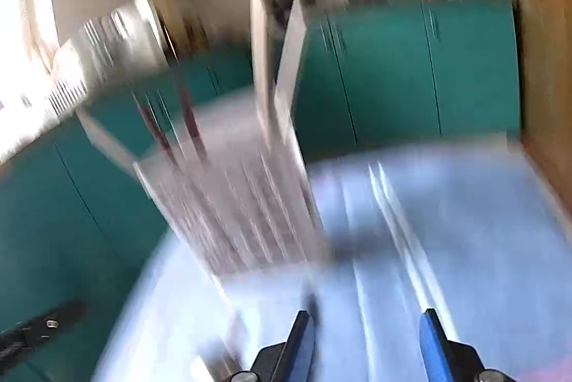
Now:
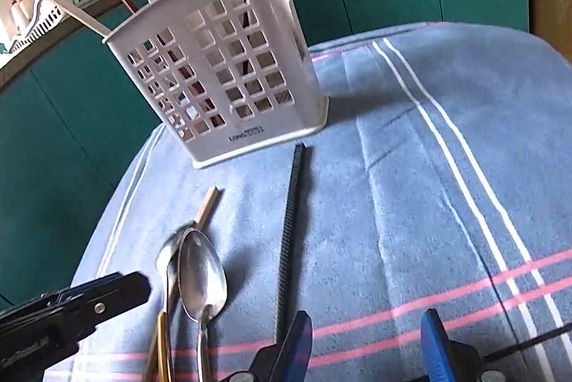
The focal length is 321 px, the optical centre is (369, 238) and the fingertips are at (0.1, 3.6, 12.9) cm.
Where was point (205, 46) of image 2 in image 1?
[226, 194]
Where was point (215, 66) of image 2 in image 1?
[234, 211]
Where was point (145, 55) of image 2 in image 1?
[171, 187]
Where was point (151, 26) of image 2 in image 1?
[177, 166]
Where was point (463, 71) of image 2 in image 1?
[448, 214]
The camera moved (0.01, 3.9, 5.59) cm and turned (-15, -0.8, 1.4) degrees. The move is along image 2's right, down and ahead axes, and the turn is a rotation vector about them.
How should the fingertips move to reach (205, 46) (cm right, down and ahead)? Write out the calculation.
Same point in image 1: (226, 194)
Lens distortion: too large to triangulate
Depth by eye ~ 17.5 cm
Right of the camera ~ -11.6 cm
Down from the camera ~ -13.6 cm
From the fingertips = (right, down, depth) - fingertips = (-11.6, -13.6, 17.5) - (0.1, 3.6, 12.9) = (-11.7, -17.2, 4.6) cm
If I closed now, would that point be between the fingertips? no
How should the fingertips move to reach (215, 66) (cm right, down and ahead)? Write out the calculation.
Same point in image 1: (234, 211)
Lens distortion: too large to triangulate
Depth by eye ~ 19.0 cm
Right of the camera ~ -11.3 cm
Down from the camera ~ -12.5 cm
From the fingertips = (right, down, depth) - fingertips = (-11.3, -12.5, 19.0) - (0.1, 3.6, 12.9) = (-11.4, -16.1, 6.1) cm
If I closed now, would that point be between the fingertips? no
